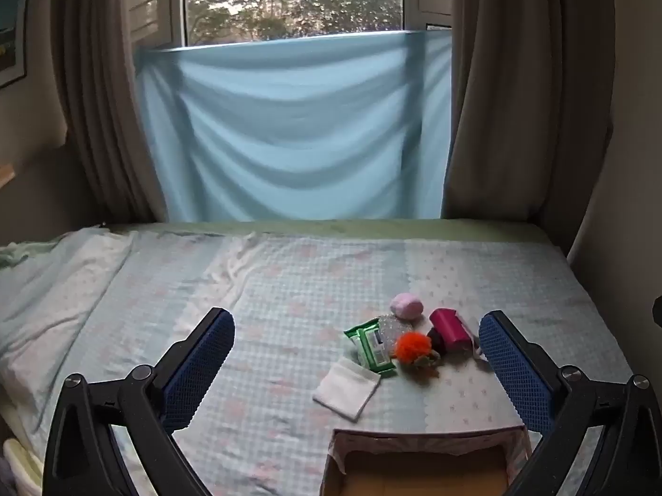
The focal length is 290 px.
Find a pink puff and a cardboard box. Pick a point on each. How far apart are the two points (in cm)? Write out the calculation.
Pink puff: pixel (406, 307), depth ≈ 62.0 cm
Cardboard box: pixel (419, 473), depth ≈ 35.9 cm
Difference in the image plane ≈ 24.7 cm
Depth difference = 62.0 - 35.9 = 26.1 cm
Total distance = √(difference in the image plane² + depth difference²) = √(24.7² + 26.1²) = 35.9 cm
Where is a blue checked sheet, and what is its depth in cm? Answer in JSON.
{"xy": [311, 294], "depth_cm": 71.7}
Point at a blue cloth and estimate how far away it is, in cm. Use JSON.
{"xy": [327, 125], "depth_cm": 101.8}
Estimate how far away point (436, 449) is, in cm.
37.3
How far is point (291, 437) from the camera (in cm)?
42.3
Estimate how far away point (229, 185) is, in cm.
115.0
